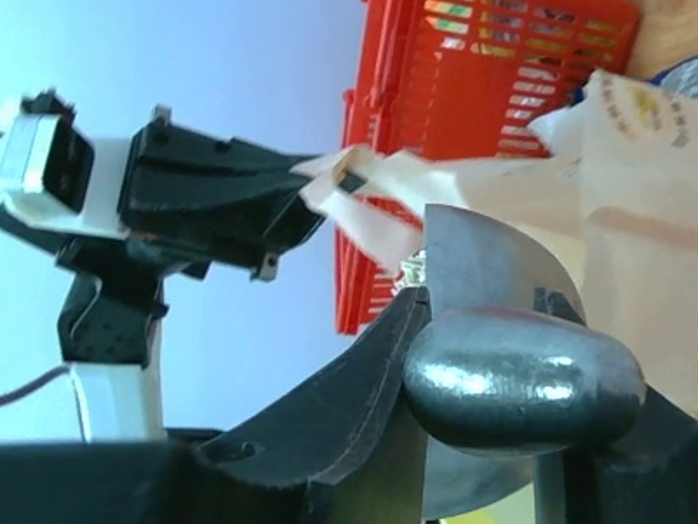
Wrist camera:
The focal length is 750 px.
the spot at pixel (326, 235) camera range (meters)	1.10
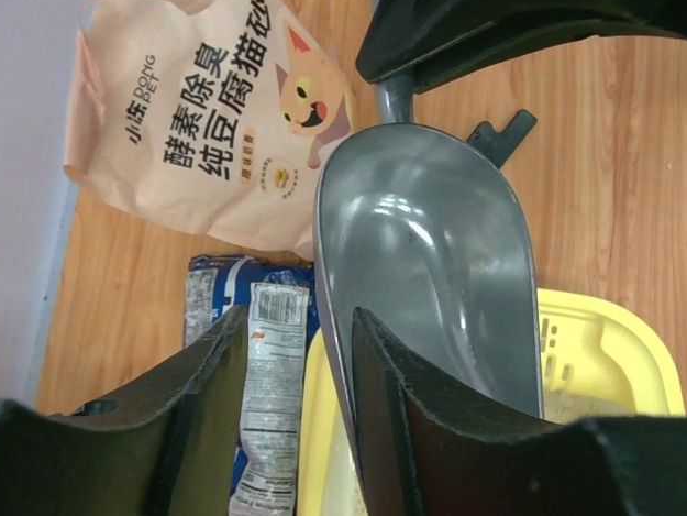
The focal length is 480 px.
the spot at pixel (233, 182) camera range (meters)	0.37
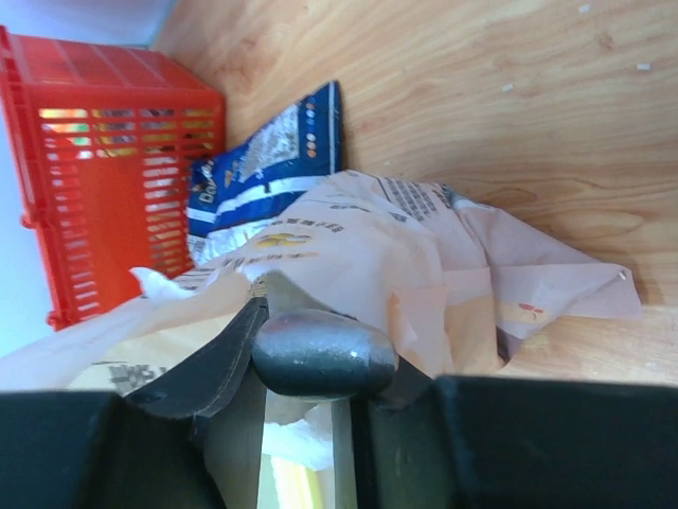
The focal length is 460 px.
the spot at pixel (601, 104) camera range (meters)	0.22
